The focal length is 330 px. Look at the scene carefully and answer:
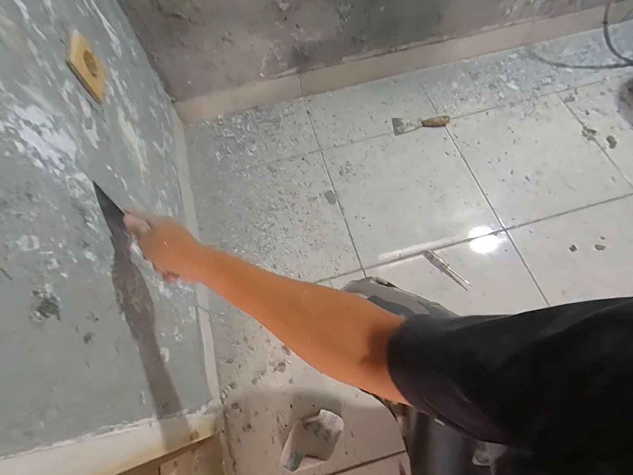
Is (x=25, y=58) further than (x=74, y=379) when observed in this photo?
Yes

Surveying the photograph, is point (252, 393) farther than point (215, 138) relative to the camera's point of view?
No

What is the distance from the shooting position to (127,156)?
586 millimetres

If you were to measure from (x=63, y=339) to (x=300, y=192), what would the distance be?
70.3cm

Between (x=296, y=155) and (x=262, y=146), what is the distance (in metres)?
0.11

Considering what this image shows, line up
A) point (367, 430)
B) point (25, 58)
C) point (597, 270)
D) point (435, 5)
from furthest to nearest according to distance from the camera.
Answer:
point (435, 5) > point (597, 270) > point (367, 430) > point (25, 58)

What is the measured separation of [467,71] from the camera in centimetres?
109.1

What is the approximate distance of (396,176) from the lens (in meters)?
0.97

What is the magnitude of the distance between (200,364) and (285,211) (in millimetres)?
445

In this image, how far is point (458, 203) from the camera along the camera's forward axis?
0.93m

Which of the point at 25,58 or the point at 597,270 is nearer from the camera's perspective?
the point at 25,58

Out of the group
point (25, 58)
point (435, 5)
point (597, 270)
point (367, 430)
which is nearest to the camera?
point (25, 58)

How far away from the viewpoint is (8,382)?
0.26 m

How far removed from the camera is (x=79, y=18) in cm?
53.1

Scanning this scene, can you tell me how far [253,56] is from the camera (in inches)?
35.71

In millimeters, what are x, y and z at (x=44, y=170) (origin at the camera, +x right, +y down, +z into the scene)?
(-300, -74, 359)

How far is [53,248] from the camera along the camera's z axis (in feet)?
1.12

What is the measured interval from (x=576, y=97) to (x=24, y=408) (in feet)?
4.78

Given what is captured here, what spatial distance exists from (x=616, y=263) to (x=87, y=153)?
1.14m

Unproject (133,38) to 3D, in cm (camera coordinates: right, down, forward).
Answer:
(-42.5, -46.2, 75.7)

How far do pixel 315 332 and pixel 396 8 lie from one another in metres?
0.93

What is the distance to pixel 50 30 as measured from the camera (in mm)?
437

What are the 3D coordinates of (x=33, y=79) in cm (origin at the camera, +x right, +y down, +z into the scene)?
(-32.9, -18.4, 37.8)
